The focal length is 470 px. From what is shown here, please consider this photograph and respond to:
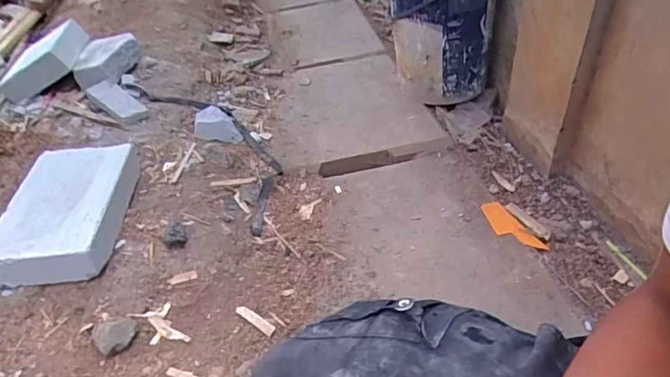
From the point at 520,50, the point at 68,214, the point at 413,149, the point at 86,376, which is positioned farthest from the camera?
the point at 413,149

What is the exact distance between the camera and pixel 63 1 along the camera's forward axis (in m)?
1.70

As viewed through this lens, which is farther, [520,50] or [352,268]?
[520,50]

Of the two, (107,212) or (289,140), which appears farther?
(289,140)

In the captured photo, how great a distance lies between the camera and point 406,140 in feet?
3.86

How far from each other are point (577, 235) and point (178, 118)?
3.264 ft

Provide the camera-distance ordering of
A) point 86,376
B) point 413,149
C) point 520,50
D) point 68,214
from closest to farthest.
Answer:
point 86,376 < point 68,214 < point 520,50 < point 413,149

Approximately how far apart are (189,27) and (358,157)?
0.81m

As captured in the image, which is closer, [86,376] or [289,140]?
[86,376]

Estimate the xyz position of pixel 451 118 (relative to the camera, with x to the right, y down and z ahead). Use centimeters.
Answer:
(30.6, -18.4, 121.8)

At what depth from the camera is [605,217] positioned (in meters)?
0.94

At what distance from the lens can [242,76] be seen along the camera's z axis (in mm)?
1421

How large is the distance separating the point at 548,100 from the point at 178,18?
3.913 ft

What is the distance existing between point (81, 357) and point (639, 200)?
3.238 ft

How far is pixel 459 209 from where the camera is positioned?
996 mm

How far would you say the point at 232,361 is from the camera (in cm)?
76.1

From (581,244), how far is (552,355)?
57.2 centimetres

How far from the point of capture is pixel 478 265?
0.89m

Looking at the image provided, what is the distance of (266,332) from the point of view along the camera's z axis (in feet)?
2.65

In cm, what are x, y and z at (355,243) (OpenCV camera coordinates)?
(4.3, 11.1, 95.3)

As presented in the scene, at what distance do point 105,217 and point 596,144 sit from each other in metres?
0.95

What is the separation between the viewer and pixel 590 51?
0.84 metres

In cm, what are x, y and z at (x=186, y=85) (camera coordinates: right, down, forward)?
(-42.4, -29.2, 133.4)
